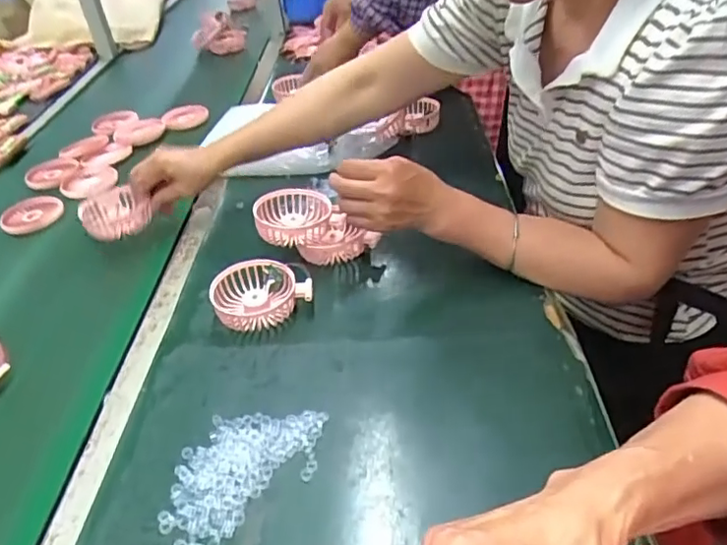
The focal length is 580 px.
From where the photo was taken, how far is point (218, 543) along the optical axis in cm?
42.1

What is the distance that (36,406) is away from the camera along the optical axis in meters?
0.577

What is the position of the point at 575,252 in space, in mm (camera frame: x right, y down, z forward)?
(211, -20, 589)

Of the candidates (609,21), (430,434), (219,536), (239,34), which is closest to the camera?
(219,536)

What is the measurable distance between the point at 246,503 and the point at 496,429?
0.210m

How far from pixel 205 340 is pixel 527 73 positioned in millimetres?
450

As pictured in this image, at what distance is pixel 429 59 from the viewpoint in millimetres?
716

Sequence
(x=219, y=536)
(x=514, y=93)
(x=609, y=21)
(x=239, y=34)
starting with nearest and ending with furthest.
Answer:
1. (x=219, y=536)
2. (x=609, y=21)
3. (x=514, y=93)
4. (x=239, y=34)

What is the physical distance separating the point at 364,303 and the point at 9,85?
1080 mm

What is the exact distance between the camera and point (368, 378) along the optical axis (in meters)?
0.540

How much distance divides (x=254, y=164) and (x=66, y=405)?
399 millimetres

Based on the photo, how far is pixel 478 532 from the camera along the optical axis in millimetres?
258

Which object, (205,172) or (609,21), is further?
(205,172)

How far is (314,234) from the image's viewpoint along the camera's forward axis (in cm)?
66.0

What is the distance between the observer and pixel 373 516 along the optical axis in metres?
0.430

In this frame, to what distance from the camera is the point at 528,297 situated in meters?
0.608

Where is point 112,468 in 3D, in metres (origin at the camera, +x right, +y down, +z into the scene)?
(-0.212, 0.166, 0.487)

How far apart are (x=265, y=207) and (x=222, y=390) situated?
0.778 ft

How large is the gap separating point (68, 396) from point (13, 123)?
2.337ft

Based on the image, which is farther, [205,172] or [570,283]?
[205,172]

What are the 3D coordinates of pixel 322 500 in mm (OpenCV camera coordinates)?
(-32, 174, 445)

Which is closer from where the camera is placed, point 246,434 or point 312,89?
point 246,434

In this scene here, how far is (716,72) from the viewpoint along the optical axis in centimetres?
46.3
